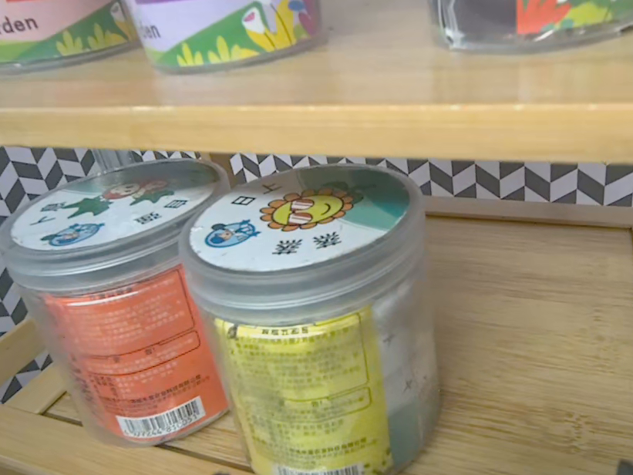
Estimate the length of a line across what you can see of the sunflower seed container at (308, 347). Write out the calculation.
Actual size: about 7.3 cm
Edge pixels: (215, 341), (433, 321)
Size in the image = sqrt((433 - 215)^2 + (341 - 321)^2) = 219 px
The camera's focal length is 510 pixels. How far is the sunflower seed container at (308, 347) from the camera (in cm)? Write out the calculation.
Distance = focal length * actual size / size in the image = 510 * 7.3 / 219 = 17.0 cm
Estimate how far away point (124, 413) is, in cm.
20.0
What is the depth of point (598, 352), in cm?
23.0
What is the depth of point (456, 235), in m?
0.317
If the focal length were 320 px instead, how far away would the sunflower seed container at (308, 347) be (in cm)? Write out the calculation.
Distance = focal length * actual size / size in the image = 320 * 7.3 / 219 = 10.7 cm
